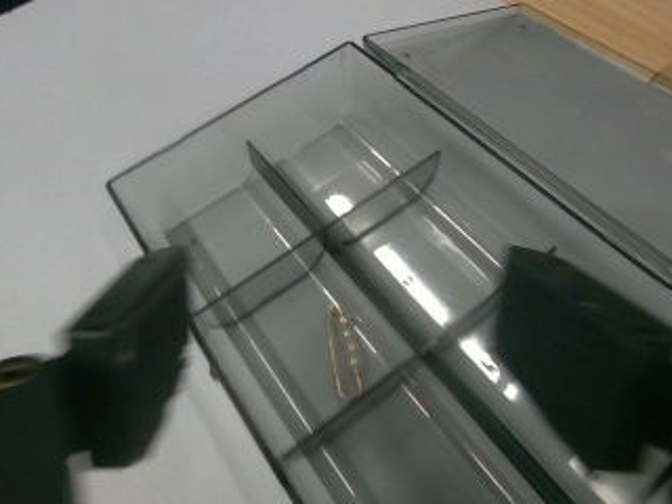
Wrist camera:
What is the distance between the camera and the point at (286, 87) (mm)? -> 194 millimeters
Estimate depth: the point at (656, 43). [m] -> 0.251 meters
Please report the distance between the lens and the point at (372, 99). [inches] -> 8.7 inches
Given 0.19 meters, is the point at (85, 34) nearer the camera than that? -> no
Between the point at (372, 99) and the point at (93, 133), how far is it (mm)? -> 157 millimeters
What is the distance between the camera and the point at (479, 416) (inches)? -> 6.5 inches
